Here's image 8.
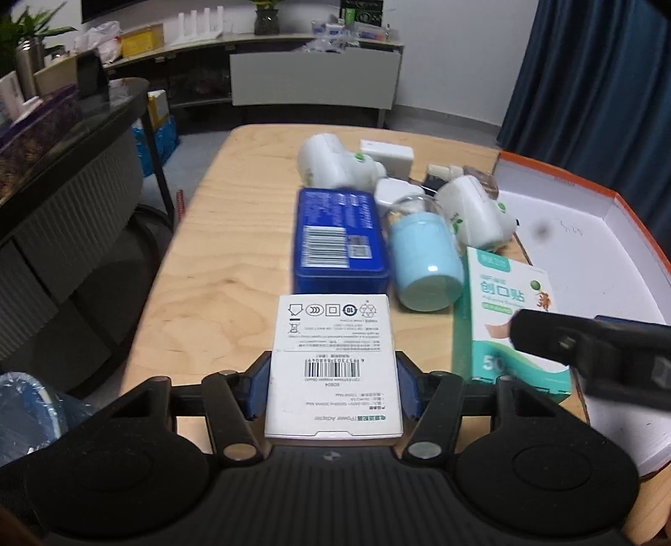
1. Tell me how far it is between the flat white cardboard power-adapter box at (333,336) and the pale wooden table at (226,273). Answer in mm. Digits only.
84
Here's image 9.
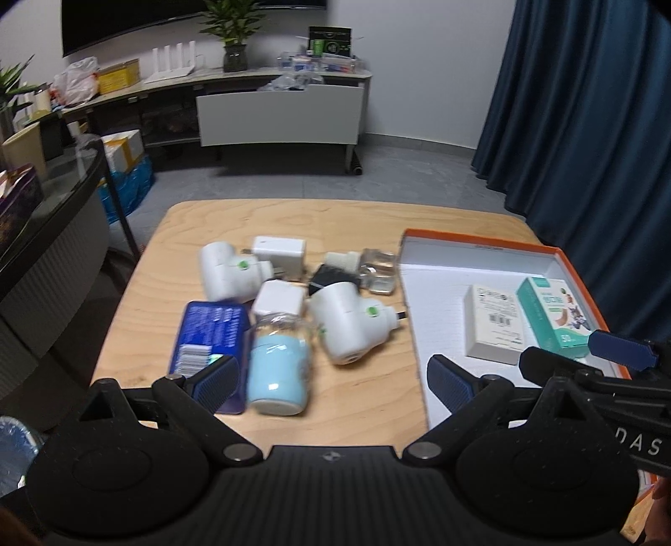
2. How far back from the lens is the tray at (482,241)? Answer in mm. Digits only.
292
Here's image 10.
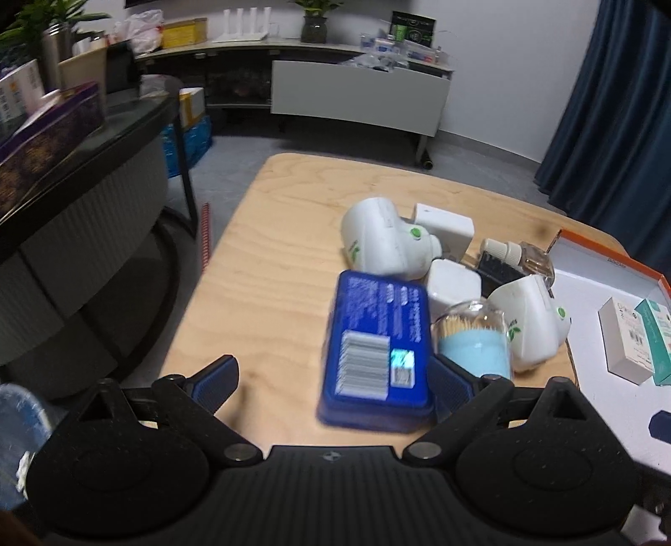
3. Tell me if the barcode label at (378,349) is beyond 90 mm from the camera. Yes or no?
yes
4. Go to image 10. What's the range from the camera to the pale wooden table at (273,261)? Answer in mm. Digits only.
203
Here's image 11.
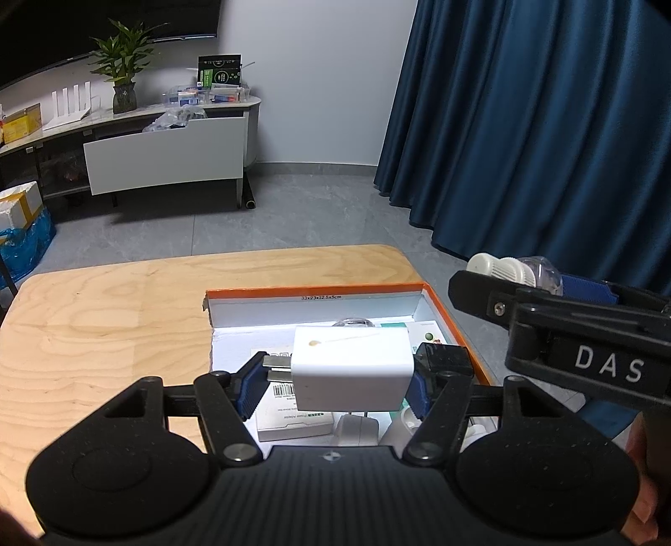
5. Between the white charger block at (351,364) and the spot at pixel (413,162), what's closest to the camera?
white charger block at (351,364)
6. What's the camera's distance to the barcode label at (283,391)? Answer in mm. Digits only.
200
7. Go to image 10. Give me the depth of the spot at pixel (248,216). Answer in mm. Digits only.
230
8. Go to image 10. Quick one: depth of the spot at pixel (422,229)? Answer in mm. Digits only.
191
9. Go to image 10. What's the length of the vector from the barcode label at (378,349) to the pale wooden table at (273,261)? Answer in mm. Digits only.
99
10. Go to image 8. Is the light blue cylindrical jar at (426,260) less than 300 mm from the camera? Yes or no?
yes
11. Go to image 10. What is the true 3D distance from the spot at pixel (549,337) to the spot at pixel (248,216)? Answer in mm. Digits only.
225
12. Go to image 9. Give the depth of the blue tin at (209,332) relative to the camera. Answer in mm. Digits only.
207
